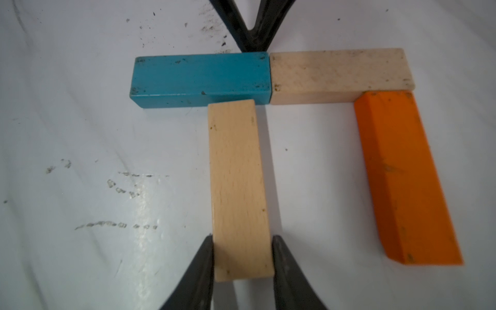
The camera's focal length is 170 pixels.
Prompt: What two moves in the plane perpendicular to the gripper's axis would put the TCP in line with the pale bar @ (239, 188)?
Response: 0.2 cm to the left, 2.9 cm up.

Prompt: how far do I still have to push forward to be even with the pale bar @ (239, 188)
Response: 1.1 cm.

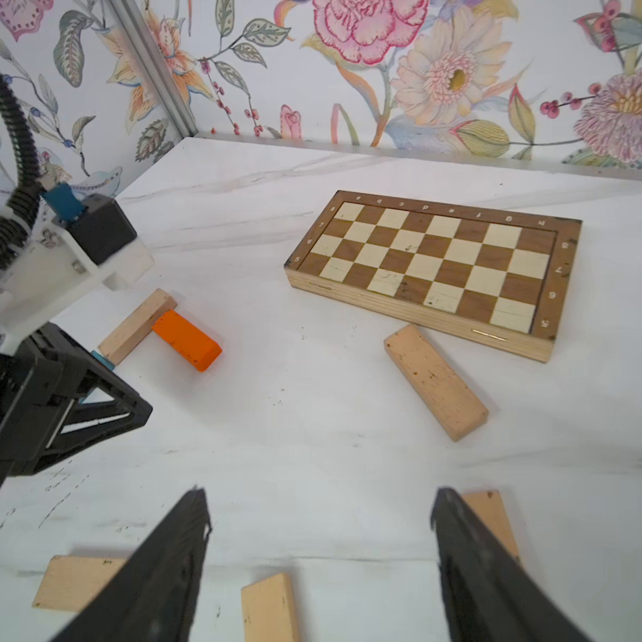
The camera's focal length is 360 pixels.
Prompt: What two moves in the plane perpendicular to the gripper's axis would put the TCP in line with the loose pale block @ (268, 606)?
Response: 3.0 cm to the left, 15.6 cm down.

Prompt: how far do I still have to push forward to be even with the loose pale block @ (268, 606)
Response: 5.4 cm.

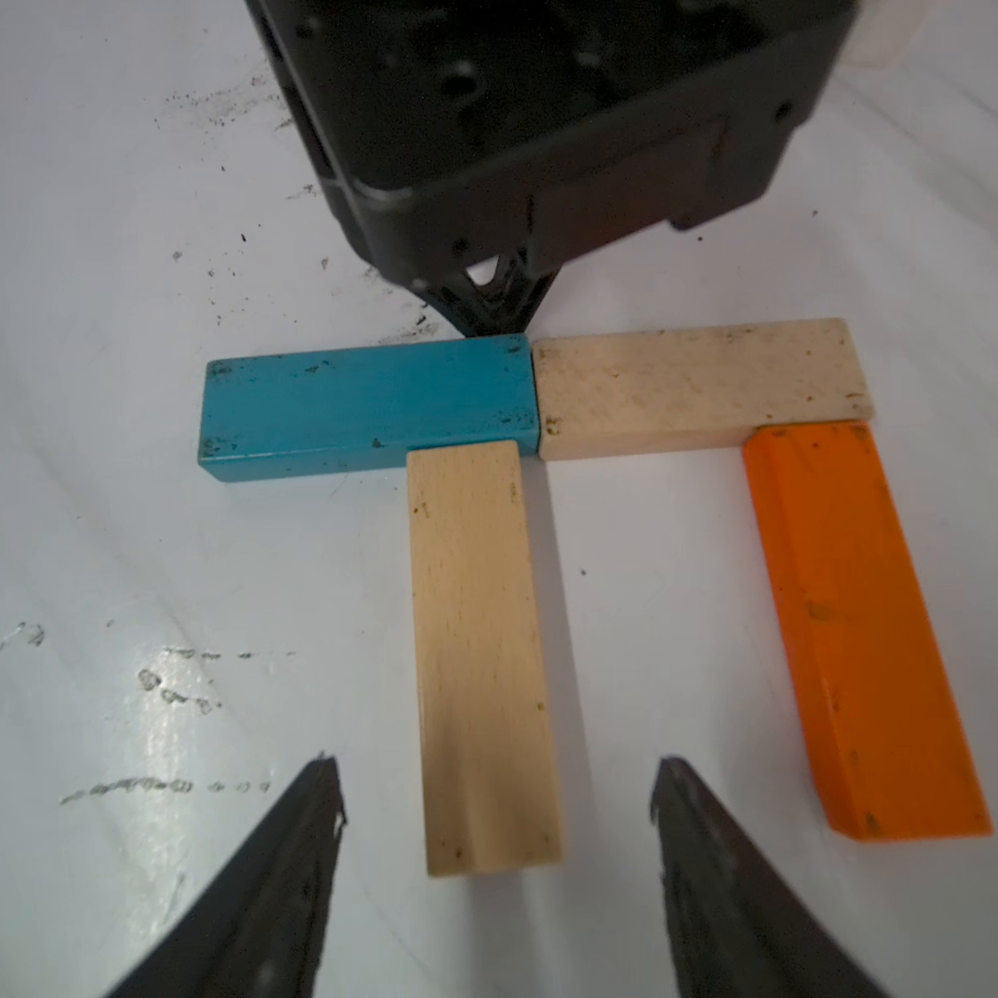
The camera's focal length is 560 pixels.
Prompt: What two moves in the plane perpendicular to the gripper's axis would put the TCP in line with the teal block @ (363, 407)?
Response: 3.6 cm to the left, 3.7 cm up.

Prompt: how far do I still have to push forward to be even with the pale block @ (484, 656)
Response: 3.5 cm.

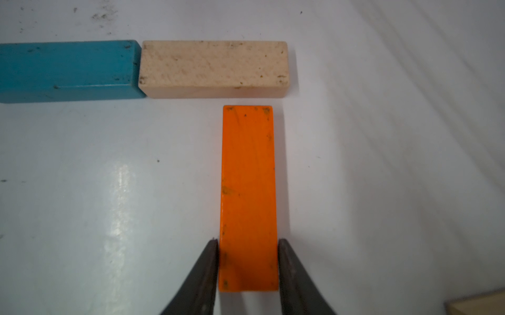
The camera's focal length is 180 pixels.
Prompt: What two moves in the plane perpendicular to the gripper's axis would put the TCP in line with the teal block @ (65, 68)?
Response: 10.5 cm to the left, 8.2 cm up.

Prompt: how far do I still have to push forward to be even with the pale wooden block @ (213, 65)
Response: 5.2 cm.

